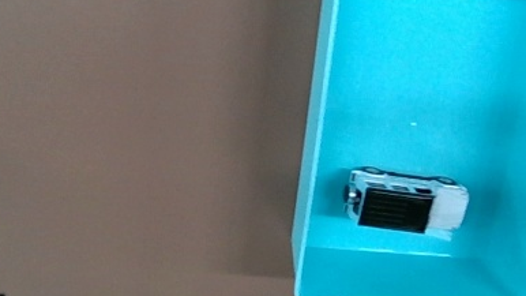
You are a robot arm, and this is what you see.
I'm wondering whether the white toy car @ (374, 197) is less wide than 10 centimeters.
Yes.

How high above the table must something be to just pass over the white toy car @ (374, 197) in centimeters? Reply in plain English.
Its top is 5.3 centimeters up.

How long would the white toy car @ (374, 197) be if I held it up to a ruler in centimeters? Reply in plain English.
I'd put the white toy car @ (374, 197) at 12.4 centimeters.

